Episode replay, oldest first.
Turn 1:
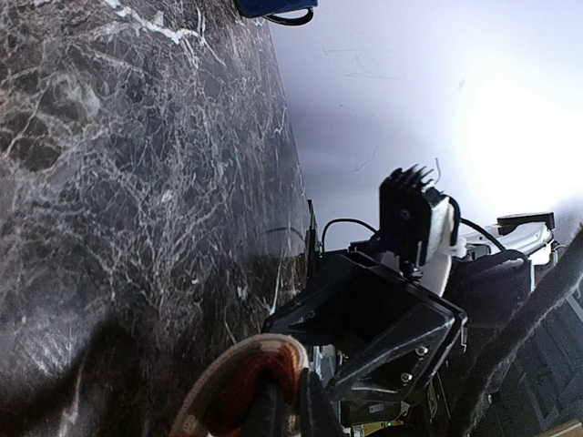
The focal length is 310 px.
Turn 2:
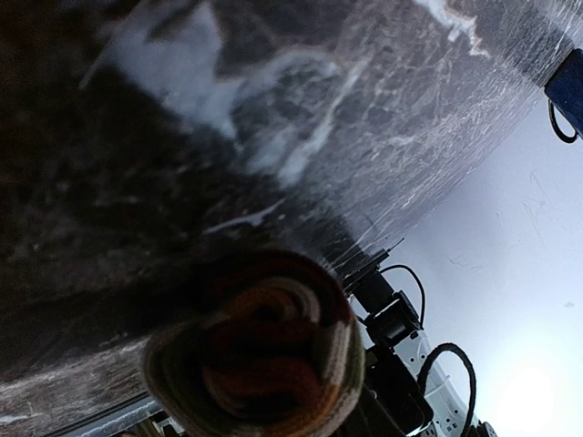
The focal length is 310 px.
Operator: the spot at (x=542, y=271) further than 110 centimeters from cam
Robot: No.
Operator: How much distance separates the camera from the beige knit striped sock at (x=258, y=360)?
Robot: 5.3 centimeters from the camera.
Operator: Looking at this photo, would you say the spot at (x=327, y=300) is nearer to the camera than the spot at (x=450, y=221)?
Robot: Yes.
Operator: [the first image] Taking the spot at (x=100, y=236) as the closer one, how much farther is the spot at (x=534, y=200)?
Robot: By about 61.7 centimeters.
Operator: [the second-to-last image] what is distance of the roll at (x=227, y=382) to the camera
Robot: Around 8.7 centimeters.
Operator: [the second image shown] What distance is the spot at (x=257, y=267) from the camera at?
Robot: 6.8 centimeters, roughly.
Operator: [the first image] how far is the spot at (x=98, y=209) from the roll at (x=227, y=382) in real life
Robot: Just about 6.6 centimeters.
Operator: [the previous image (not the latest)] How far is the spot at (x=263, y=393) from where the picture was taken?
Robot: 7.8 centimeters or so.
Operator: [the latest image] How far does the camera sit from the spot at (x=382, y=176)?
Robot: Close to 9.6 centimeters.
